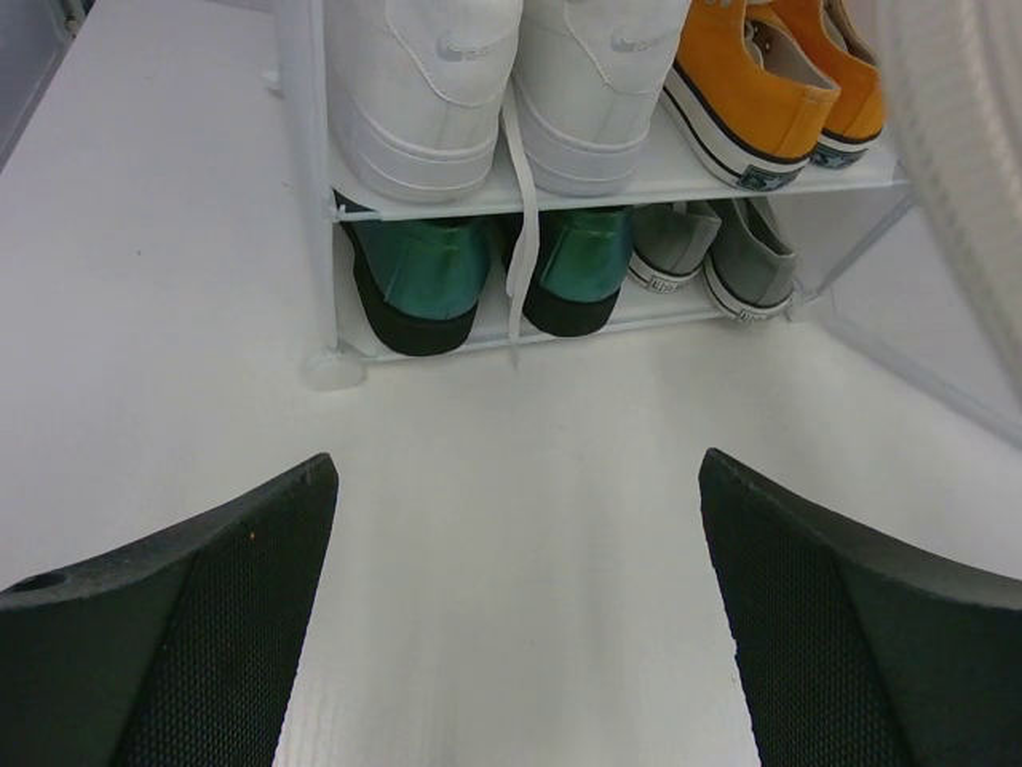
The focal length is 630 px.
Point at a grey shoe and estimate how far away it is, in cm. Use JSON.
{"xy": [751, 264], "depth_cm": 47.9}
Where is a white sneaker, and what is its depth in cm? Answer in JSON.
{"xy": [417, 67], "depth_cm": 25.8}
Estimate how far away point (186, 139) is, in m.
0.504
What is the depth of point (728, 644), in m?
0.399
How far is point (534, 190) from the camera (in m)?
0.335
